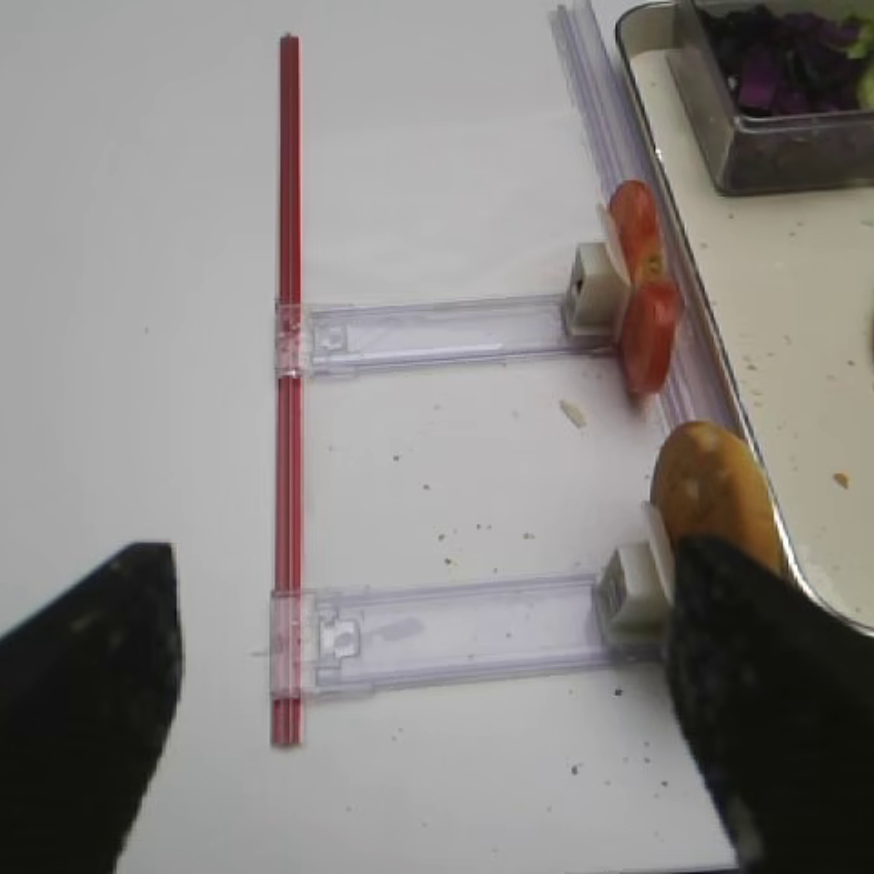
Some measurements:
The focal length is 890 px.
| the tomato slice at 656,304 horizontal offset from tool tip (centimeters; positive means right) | 9.3 |
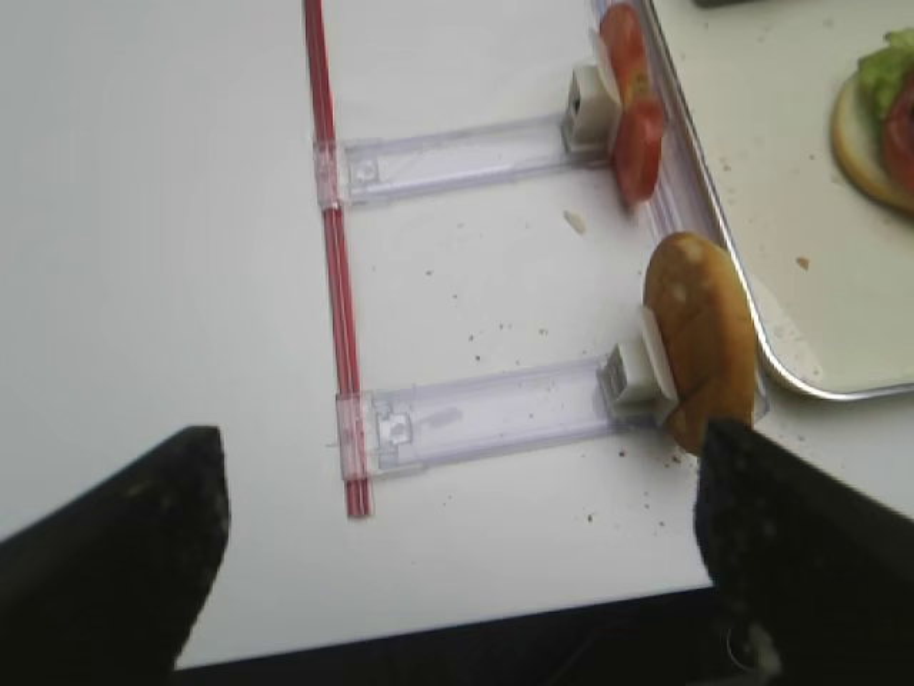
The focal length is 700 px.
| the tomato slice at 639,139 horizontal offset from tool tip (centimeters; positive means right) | 8.2 |
